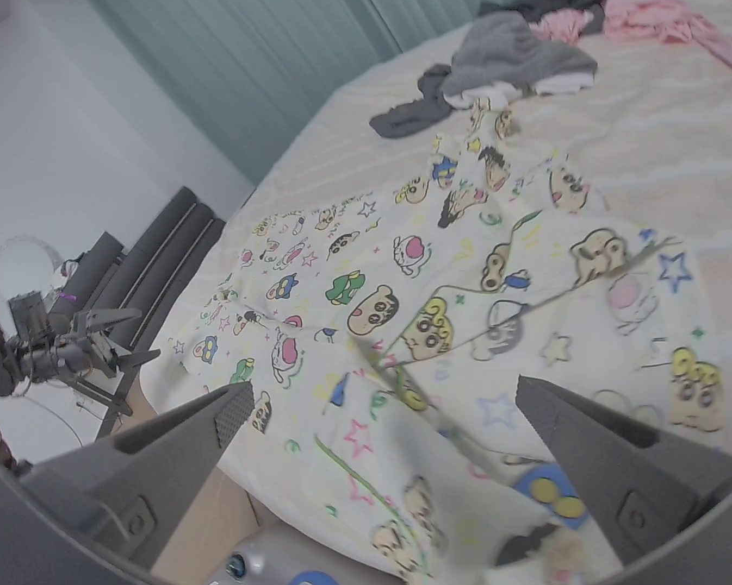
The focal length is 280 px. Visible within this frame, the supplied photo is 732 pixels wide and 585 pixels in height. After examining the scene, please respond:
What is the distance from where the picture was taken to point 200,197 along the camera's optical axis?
194.5cm

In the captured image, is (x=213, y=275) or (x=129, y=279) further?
(x=129, y=279)

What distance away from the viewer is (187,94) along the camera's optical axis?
5.103ft

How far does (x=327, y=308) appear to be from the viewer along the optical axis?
29.6 cm

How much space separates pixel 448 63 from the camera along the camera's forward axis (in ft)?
1.786

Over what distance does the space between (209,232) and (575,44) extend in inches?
90.90

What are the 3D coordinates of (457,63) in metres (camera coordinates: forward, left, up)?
(0.365, -0.156, 0.385)

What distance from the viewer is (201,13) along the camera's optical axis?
3.398ft

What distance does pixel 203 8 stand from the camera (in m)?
1.004

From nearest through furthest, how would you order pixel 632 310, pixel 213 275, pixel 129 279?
pixel 632 310 → pixel 213 275 → pixel 129 279

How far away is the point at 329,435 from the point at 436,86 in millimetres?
535

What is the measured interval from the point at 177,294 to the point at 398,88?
1.870m

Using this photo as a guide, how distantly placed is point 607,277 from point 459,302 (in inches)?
4.13

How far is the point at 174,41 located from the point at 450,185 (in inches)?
88.56

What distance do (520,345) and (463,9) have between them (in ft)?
5.004

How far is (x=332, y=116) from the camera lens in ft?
2.763

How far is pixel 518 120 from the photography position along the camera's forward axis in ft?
0.949

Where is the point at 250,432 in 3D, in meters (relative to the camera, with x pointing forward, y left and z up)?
(0.256, 0.112, -0.138)

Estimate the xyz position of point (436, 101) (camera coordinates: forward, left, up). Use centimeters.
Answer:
(38.9, -11.8, 31.2)

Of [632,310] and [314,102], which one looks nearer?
[632,310]

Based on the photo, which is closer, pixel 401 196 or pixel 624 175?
pixel 624 175

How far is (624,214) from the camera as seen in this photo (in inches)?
6.31

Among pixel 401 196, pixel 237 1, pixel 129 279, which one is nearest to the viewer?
pixel 401 196
